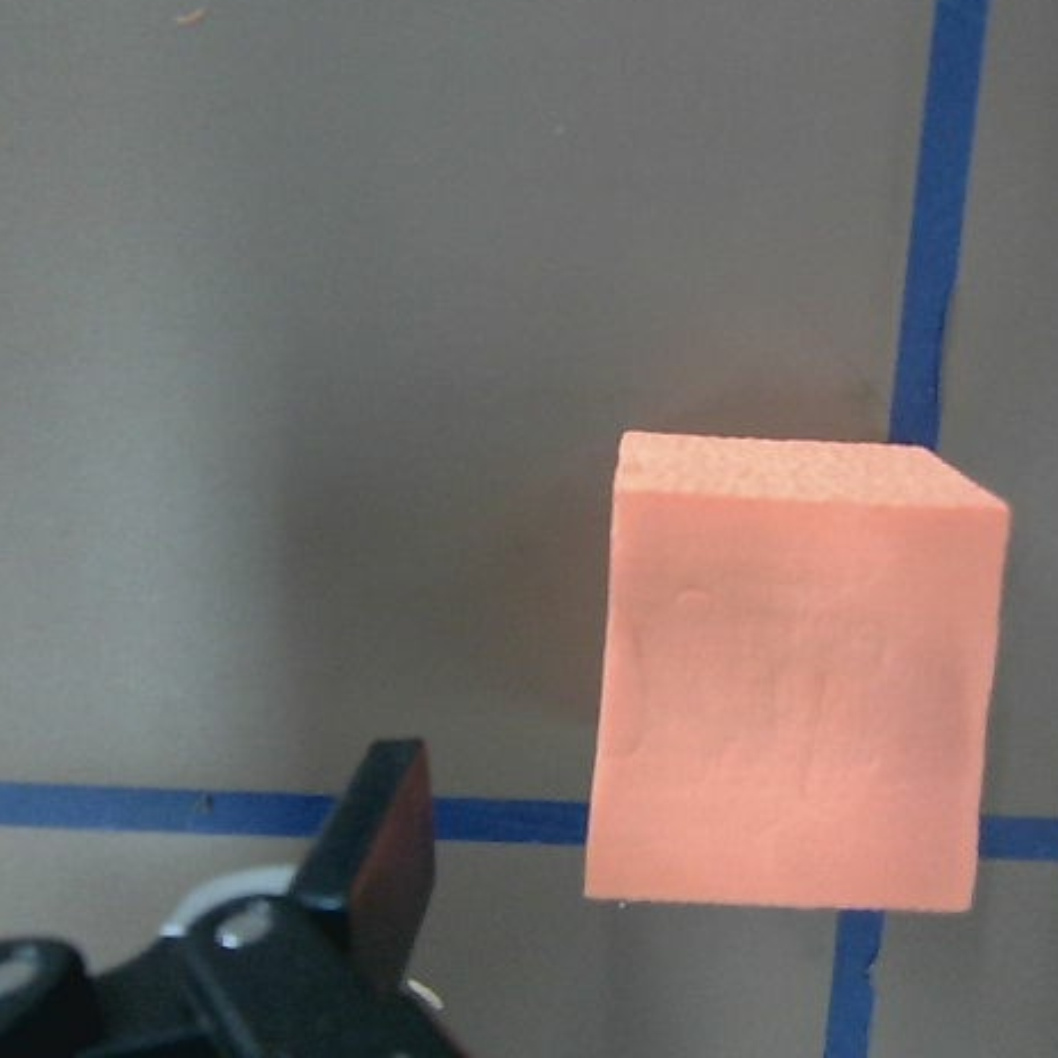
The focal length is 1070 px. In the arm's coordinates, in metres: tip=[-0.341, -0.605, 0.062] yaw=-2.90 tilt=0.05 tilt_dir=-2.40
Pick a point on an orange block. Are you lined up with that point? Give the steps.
Orange block: at (804, 624)
Going straight down, the gripper lands at: (743, 756)
Error right in the image ≈ 0.009 m
Error up in the image ≈ 0.020 m
Image right, in the arm's axes = (cos(yaw), sin(yaw)) = (cos(-2.90), sin(-2.90)) = (-0.971, -0.239)
Image up, in the arm's axes = (-sin(yaw), cos(yaw)) = (0.239, -0.971)
Move = error right · image right + error up · image up = 0.009 · (-0.971, -0.239) + 0.020 · (0.239, -0.971) = (-0.004, -0.022) m
New position = tip + move = (-0.341, -0.605) + (-0.004, -0.022) = (-0.345, -0.627) m
Distance to move = √((-0.004)² + (-0.022)²) = 0.022 m
Lined up (within 0.02 m)? 0.022 ≥ 0.02, so no
